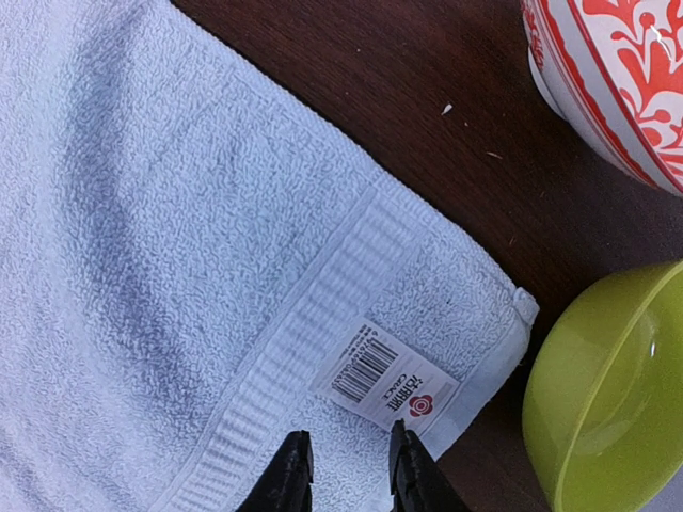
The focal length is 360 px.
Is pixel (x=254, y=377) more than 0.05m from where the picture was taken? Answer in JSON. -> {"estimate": true}
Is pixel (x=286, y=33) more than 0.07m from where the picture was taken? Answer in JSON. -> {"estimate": true}
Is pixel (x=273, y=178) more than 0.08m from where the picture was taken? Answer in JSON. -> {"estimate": true}
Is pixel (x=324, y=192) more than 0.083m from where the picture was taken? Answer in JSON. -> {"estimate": true}
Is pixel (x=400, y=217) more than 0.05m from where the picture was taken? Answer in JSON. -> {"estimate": true}
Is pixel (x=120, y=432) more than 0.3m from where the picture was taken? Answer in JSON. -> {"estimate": false}
